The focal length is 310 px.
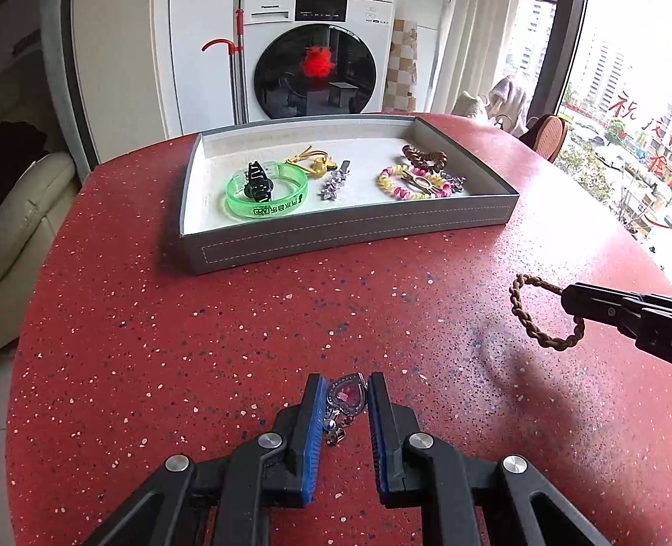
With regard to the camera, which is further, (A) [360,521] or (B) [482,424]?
(B) [482,424]

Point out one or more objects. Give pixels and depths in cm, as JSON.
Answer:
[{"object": "heart charm", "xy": [345, 395], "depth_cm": 11.8}, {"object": "washing machine", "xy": [317, 60], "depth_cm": 99.2}]

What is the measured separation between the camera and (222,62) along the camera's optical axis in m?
0.911

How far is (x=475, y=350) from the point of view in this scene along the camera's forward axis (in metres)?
0.173

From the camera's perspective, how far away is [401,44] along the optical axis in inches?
41.81

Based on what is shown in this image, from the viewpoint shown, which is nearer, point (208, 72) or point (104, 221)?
point (104, 221)

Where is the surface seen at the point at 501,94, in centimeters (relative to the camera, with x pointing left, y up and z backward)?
(-50.4, 57.8, -73.3)

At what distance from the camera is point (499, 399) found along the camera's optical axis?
0.491 ft

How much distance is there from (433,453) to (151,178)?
395 mm

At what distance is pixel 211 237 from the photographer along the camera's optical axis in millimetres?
187

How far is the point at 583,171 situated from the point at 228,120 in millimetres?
3935

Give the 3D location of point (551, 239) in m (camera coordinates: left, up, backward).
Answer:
(-0.229, 0.042, -0.267)

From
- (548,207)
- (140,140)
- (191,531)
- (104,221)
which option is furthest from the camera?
(140,140)

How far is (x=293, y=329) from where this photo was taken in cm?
17.9

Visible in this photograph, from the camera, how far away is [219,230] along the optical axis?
0.606 ft

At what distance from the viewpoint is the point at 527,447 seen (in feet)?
0.418

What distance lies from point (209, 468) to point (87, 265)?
25.6 cm

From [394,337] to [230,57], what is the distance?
997 millimetres
